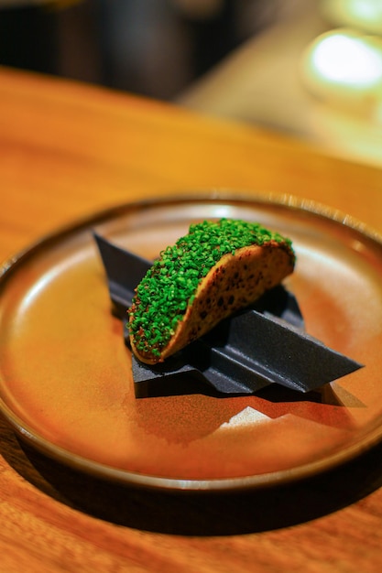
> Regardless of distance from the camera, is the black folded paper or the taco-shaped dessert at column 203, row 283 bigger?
the black folded paper
